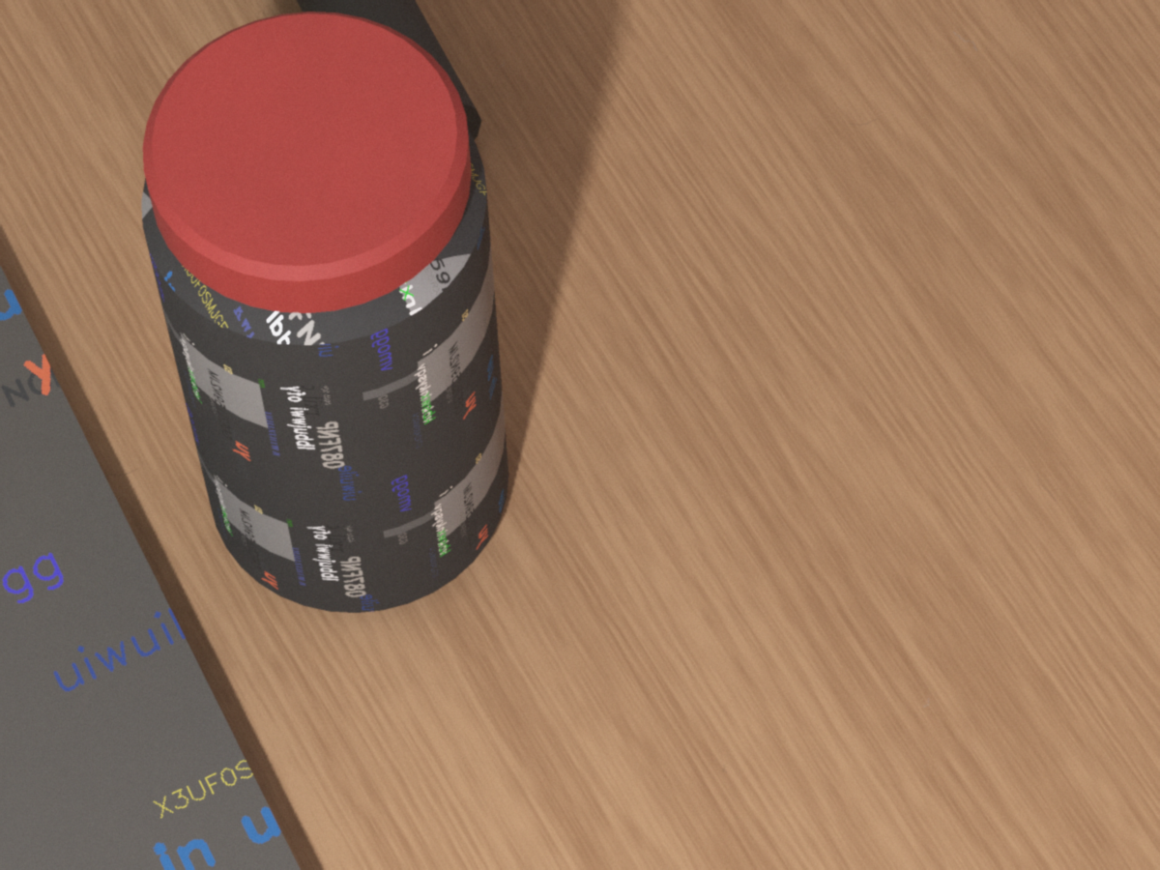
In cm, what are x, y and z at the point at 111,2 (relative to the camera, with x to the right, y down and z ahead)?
(-11.2, -10.4, 80.3)

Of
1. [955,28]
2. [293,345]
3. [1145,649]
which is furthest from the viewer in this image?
[955,28]

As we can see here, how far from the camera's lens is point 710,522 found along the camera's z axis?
28.74 inches

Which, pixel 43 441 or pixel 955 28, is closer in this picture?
pixel 43 441

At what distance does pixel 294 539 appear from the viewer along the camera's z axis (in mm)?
688

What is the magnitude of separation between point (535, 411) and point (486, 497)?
44 mm

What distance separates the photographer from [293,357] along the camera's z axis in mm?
622

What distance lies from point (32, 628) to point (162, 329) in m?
0.086

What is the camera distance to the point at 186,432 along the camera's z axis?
74.4 centimetres

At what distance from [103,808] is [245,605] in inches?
2.38

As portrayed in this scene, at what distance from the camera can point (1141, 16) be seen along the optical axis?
0.795m

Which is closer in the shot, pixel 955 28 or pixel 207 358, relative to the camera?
pixel 207 358

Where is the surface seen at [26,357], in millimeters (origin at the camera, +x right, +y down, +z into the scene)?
(-122, -17, 738)

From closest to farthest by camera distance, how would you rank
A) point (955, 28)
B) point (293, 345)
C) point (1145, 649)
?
point (293, 345) → point (1145, 649) → point (955, 28)

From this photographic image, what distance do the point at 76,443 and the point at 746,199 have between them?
0.164 metres

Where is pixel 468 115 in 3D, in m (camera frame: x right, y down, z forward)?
(-0.026, -0.073, 0.764)

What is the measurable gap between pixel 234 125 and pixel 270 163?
0.011 m

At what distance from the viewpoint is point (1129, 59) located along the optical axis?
789 mm

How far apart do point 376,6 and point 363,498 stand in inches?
5.86

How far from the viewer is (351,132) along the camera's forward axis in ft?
2.024

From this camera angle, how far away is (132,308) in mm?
760

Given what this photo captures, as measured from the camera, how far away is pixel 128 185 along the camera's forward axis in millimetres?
777
